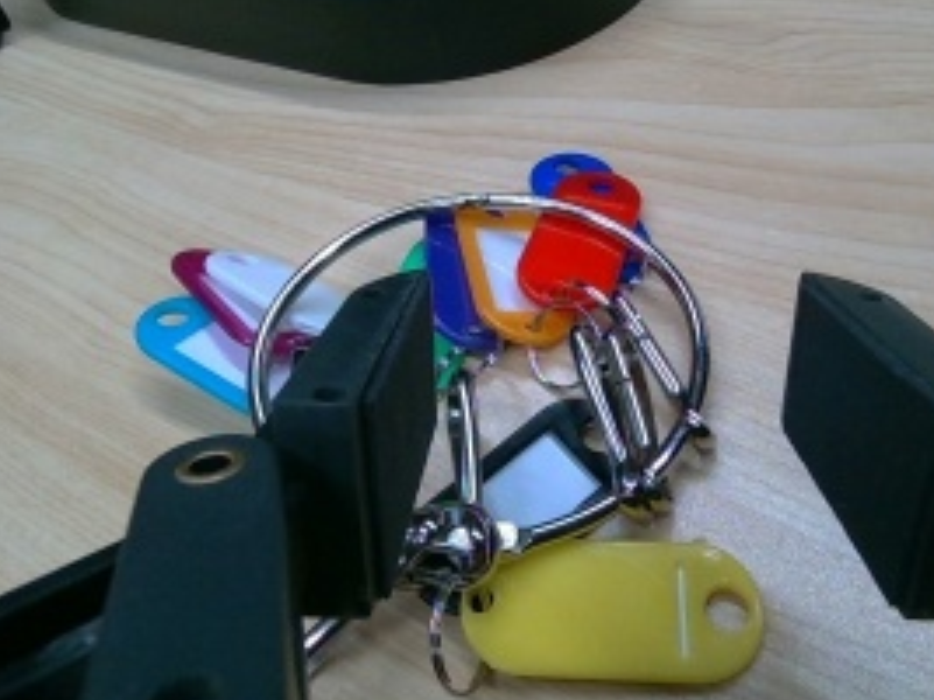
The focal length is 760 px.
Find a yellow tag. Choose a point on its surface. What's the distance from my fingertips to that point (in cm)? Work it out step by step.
Where the fingertips would meet: at (611, 348), depth ~ 11.2 cm
Yellow tag: at (599, 610), depth ~ 11.9 cm
Forward = object depth - fingertip depth = 11.9 - 11.2 = 0.7 cm
Right of the fingertips ~ -0.1 cm
Down from the fingertips ~ 4.2 cm
Straight-line distance = sqrt(forward**2 + right**2 + down**2) = sqrt(0.7**2 + (-0.1)**2 + 4.2**2) = 4.3 cm
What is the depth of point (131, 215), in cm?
21.5
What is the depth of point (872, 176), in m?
0.184
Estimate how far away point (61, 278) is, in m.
0.201
